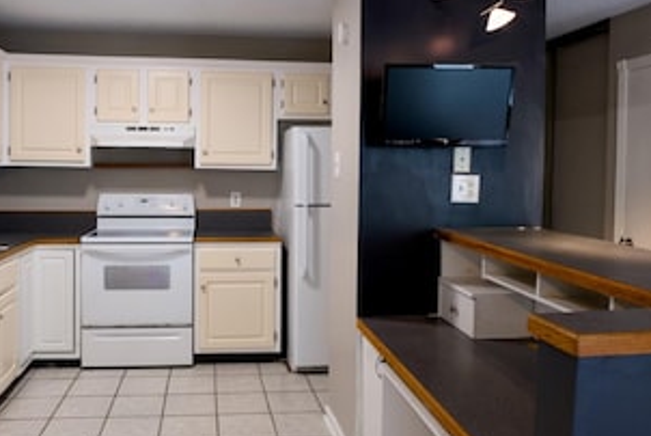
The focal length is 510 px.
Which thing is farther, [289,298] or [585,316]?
[289,298]

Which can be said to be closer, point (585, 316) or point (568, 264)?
point (585, 316)

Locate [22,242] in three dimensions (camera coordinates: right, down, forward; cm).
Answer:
(-209, 17, 323)

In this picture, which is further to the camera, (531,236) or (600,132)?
(600,132)

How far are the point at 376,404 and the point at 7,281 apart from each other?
7.58 ft

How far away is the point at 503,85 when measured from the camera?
2.23m

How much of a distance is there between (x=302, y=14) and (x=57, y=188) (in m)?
2.37

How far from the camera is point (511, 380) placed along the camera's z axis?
1706mm

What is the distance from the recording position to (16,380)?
3.20m

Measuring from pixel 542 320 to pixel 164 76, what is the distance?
10.8 ft

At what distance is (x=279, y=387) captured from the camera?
3458 millimetres

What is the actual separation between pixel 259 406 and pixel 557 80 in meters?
3.63

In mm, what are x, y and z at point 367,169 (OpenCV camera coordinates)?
(162, -228, 2335)

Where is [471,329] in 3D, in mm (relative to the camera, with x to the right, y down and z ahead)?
(526, 412, 2089)

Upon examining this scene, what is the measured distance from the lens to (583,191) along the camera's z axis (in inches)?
173

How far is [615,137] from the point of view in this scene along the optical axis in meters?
3.91

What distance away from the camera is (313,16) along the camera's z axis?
3538 mm

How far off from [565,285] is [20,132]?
3.51 meters

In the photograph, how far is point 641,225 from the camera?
3.76 m

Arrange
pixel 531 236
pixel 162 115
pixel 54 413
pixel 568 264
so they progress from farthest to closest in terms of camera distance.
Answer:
pixel 162 115
pixel 54 413
pixel 531 236
pixel 568 264

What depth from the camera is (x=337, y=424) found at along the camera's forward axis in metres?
2.80

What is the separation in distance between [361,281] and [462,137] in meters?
0.77

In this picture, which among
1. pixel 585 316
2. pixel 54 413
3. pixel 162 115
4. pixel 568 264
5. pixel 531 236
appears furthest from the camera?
pixel 162 115
